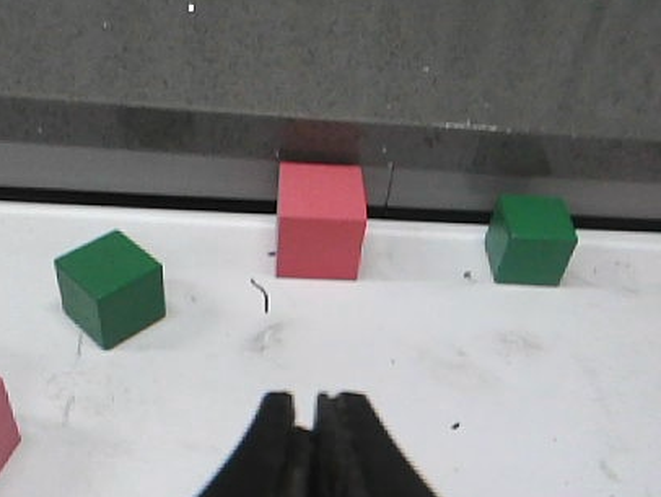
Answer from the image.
Q1. I'd like the distance from the camera to the surface at (525,237). Round it.
A1. 22 inches.

Q2. Of the two, the surface at (17,57) and the surface at (549,445), which is closest to the camera?
A2. The surface at (549,445).

Q3. what's the real distance the surface at (153,39) to the surface at (287,82)
Round it.
A3. 4 inches.

